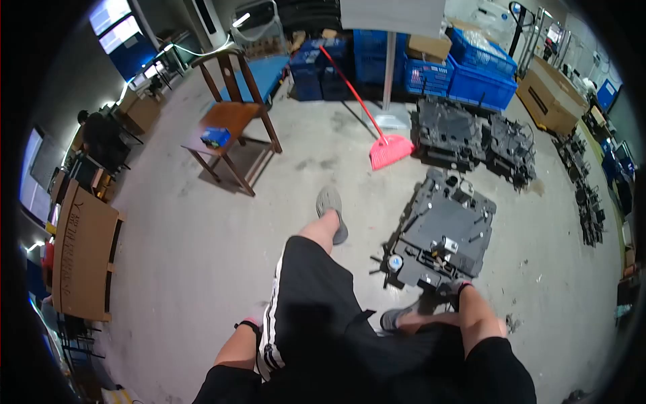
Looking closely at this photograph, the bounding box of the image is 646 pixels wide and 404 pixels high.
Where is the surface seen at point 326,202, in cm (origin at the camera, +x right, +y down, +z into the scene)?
(-4.2, -6.4, 98.5)

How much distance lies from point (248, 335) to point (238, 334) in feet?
0.094

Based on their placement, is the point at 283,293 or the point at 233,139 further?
the point at 233,139

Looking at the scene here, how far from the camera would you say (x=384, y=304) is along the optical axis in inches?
34.86

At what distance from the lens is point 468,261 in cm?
74.2

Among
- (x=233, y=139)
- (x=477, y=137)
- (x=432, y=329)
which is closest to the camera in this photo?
(x=432, y=329)

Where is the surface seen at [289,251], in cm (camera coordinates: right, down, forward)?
(-12.2, 9.5, 53.0)

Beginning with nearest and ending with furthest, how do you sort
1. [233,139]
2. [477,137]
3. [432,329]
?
[432,329] < [233,139] < [477,137]

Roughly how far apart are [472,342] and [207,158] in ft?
5.836

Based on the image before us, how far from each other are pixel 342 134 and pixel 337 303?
107.1 centimetres

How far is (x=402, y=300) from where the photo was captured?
0.877 m

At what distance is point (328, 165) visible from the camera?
46.15 inches

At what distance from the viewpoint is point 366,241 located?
996mm

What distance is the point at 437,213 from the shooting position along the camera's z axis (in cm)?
83.6

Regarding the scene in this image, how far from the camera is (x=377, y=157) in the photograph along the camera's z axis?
1118 millimetres

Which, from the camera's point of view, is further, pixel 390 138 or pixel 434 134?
pixel 390 138

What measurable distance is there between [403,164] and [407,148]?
0.124m

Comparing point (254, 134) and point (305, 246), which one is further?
point (254, 134)

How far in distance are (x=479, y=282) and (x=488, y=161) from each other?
0.771 m

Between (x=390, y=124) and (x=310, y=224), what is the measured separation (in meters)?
0.931

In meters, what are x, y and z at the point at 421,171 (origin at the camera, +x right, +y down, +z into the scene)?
(0.500, -0.257, 1.105)

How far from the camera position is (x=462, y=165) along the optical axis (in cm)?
107.8

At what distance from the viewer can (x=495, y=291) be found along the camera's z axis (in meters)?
0.803
